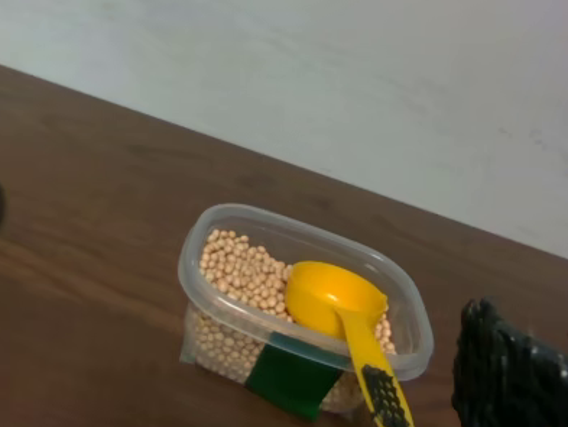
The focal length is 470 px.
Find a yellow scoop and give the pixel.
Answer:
(351,327)

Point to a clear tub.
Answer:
(230, 348)

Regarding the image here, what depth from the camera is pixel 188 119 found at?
61.1cm

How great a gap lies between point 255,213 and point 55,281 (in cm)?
15.0

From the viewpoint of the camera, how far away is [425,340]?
0.958 ft

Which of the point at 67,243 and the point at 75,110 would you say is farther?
the point at 75,110

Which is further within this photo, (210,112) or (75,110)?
(210,112)

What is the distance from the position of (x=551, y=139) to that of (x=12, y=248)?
642mm

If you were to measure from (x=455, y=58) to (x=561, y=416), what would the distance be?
1.920ft

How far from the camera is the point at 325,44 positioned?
571 millimetres

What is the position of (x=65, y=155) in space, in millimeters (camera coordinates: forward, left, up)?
(450, 222, 59)

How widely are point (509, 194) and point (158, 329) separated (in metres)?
0.550

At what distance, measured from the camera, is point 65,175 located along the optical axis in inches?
16.57

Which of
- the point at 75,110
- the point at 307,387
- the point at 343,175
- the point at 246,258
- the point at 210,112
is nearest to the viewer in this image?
the point at 307,387

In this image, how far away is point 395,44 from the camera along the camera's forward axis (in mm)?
577

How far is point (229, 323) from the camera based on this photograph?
0.257m

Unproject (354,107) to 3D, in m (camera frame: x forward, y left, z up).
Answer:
(0.613, -0.088, 0.135)

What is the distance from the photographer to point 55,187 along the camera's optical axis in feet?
1.314

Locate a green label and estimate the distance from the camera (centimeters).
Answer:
(289, 374), 28.2 centimeters

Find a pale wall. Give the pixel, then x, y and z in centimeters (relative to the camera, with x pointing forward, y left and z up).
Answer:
(336, 54), at (57.7, -6.1, 19.4)

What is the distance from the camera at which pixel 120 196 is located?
425 millimetres
